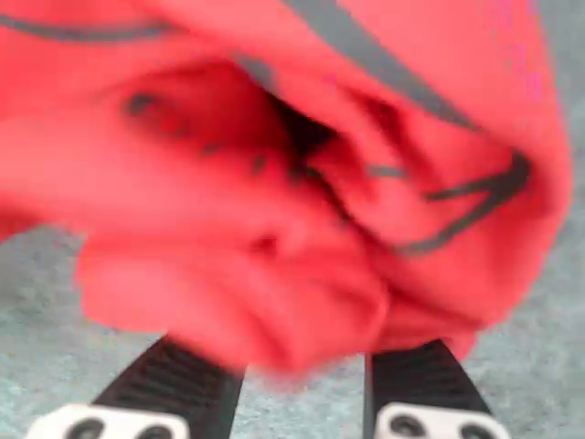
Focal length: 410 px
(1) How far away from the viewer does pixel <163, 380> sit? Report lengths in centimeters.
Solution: 8.5 centimeters
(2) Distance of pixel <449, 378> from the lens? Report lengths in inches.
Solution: 3.5 inches
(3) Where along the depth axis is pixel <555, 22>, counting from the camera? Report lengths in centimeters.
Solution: 10.7 centimeters
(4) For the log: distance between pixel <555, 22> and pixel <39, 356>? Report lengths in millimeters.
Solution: 215 millimeters
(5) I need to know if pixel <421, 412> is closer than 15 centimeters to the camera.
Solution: yep
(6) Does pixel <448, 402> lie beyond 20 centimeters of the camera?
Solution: nope
